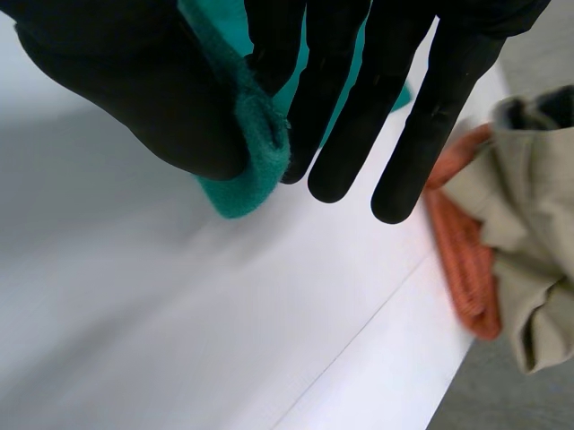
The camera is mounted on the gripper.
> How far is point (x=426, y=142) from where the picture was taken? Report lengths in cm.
I'd estimate 12.0 cm.
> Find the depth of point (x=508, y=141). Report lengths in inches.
That's 11.1 in.
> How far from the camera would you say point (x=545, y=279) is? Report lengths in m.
0.302 m, roughly.
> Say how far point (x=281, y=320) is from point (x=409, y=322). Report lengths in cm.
Just about 15.1 cm.
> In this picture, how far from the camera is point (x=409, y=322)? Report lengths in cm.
Looks like 32.6 cm.
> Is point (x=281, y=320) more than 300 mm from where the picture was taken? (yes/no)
no
